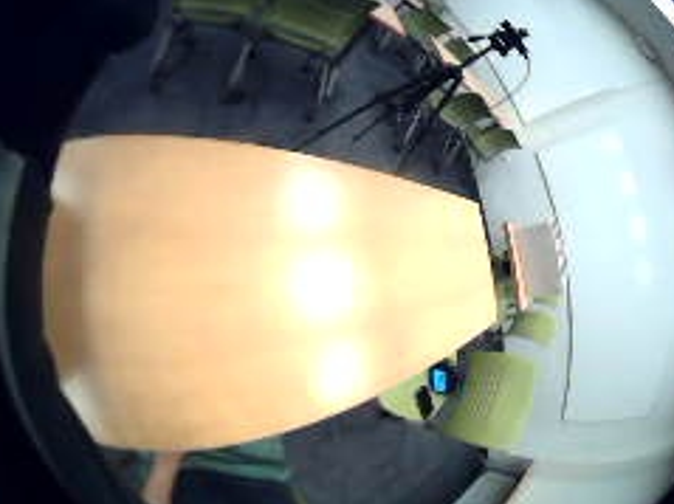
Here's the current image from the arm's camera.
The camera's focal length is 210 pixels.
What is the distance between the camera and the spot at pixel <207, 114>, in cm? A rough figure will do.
99 centimetres

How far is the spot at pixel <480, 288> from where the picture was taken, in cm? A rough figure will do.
63 centimetres

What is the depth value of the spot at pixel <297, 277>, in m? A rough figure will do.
0.33 metres

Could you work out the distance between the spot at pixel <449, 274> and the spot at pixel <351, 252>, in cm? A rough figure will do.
33 centimetres

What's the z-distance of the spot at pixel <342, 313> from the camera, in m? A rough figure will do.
0.36 metres

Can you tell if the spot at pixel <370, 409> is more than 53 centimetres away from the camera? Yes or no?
Yes

